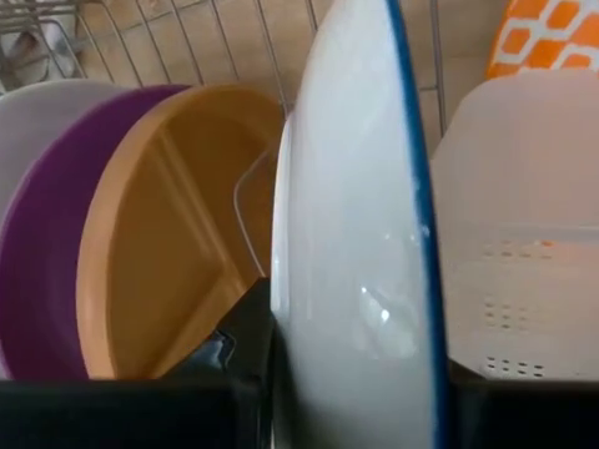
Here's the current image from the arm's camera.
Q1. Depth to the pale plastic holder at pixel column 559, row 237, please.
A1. 7.8 inches.

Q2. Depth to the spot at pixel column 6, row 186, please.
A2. 6.7 inches.

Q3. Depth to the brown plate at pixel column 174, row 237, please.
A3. 6.7 inches.

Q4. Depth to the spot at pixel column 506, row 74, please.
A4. 7.0 inches.

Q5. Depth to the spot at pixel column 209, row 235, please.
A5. 7.5 inches.

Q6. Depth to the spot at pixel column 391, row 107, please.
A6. 2.6 inches.

